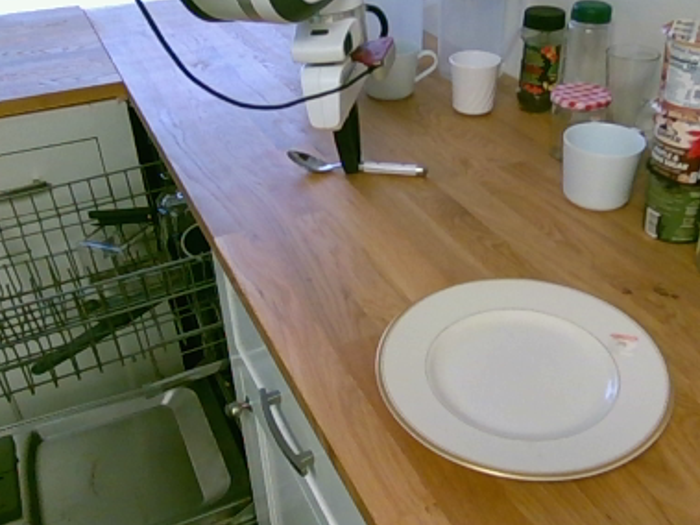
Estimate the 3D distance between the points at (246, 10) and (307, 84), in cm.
10.6
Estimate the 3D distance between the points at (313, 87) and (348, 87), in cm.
7.0
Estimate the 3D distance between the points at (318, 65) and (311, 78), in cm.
1.9
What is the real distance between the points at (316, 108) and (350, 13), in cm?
11.9
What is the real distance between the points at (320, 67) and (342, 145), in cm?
13.2
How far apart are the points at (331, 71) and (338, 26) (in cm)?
5.8
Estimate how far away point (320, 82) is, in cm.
82.4
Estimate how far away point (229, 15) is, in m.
0.79
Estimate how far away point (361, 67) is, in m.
0.95
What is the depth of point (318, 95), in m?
0.83
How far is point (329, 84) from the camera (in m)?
0.82
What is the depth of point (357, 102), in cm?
95.8
